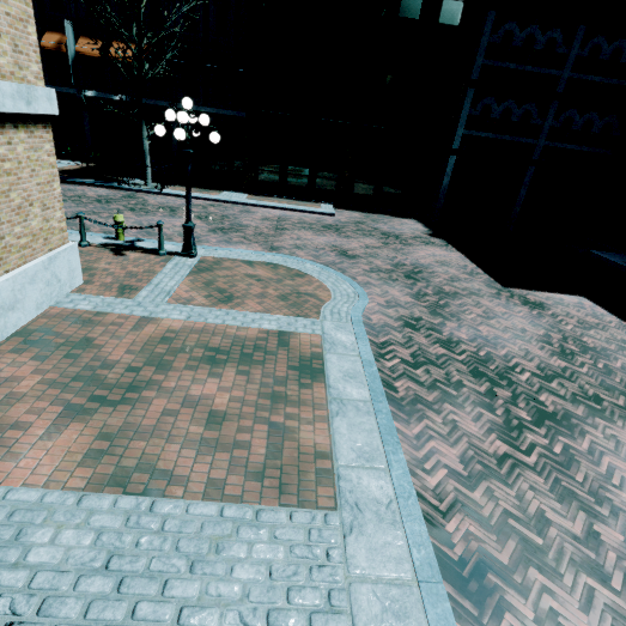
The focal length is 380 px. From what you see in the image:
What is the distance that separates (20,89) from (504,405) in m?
8.89

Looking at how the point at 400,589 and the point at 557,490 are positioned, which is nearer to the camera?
the point at 400,589

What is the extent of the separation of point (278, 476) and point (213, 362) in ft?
7.89

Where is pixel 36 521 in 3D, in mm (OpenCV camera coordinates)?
(-2494, 1877, 3373)

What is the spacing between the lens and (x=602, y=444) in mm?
5662

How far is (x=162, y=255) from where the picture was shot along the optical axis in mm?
9971

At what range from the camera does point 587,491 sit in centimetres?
480

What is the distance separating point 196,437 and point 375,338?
13.9 feet

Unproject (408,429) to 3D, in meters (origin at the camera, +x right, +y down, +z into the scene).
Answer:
(1.35, 1.63, 5.39)

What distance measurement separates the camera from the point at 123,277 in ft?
27.8

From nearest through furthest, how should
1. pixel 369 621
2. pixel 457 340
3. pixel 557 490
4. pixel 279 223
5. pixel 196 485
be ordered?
pixel 369 621 < pixel 196 485 < pixel 557 490 < pixel 457 340 < pixel 279 223

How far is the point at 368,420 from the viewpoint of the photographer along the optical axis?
522cm

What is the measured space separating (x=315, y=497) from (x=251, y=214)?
13.9 m

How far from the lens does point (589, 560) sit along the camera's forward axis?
3952 mm

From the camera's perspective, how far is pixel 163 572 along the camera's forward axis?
3142 millimetres

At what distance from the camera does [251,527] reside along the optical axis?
11.8 ft

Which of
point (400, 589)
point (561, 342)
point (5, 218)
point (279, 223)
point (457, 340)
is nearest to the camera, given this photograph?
point (400, 589)

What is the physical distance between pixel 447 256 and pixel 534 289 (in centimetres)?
319

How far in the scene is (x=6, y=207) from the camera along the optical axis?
18.9ft

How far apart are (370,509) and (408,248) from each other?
11.9 metres

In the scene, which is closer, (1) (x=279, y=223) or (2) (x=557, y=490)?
(2) (x=557, y=490)

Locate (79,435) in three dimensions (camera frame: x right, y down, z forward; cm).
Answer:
(-270, 141, 435)

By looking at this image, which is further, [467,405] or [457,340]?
[457,340]
